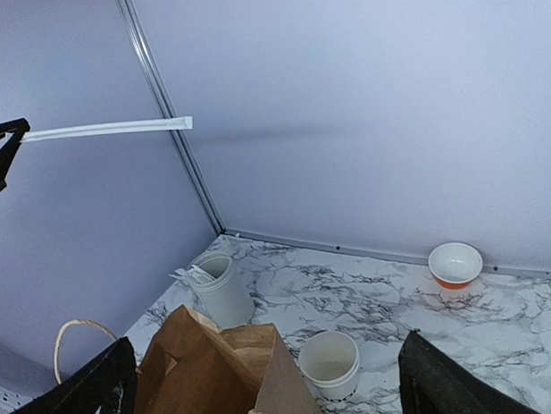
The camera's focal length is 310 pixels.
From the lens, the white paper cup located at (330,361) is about 442mm away.
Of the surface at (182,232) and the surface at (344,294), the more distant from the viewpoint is the surface at (182,232).
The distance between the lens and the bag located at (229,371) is 377mm.
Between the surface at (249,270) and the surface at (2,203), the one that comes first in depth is the surface at (2,203).
